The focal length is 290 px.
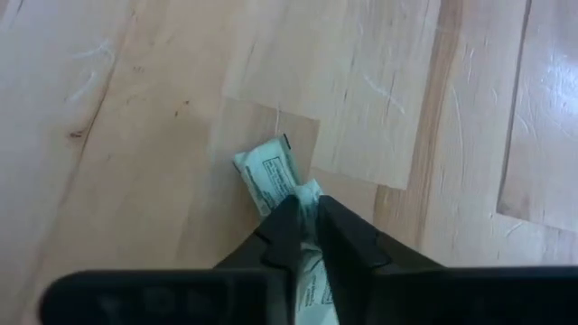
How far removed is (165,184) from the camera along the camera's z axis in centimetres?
11.7

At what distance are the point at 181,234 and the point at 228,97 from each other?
58 mm

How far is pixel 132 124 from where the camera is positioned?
4.62 inches

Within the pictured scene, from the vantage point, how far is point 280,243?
0.228 ft

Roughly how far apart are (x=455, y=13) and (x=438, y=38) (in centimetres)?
1.6

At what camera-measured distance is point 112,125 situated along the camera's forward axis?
0.12m

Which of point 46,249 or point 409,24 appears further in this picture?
point 409,24

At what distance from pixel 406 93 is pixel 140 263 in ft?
0.43

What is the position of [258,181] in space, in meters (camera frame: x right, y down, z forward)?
(-0.011, 0.008, 0.112)

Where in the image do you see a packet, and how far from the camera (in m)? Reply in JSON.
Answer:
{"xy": [277, 177], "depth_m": 0.114}

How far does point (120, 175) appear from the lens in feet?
0.38

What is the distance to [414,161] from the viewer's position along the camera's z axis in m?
0.13

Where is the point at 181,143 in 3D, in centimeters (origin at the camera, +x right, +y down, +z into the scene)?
(-4.2, -0.7, 11.9)

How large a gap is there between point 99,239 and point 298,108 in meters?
0.09

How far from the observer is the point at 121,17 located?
4.75 inches

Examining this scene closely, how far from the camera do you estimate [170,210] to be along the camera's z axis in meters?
0.12

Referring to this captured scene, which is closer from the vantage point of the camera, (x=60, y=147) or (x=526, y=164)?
(x=60, y=147)
